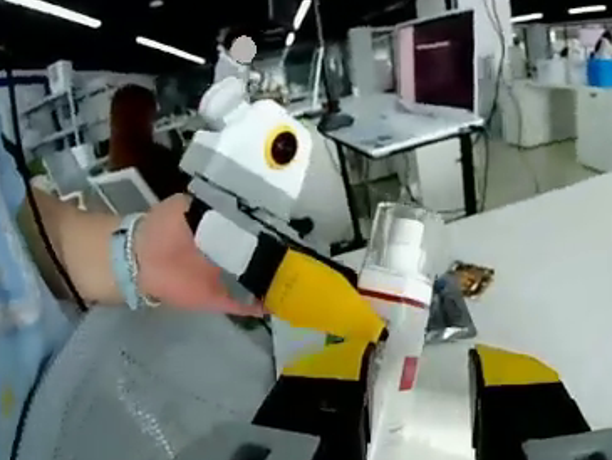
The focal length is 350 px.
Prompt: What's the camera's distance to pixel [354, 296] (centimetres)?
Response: 13.3

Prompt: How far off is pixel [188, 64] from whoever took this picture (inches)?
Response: 162.3

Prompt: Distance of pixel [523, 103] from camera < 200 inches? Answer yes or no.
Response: yes

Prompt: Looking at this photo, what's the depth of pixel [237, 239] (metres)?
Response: 0.160

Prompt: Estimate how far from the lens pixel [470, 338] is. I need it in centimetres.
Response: 31.6

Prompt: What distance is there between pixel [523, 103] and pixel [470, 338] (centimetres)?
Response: 336.7

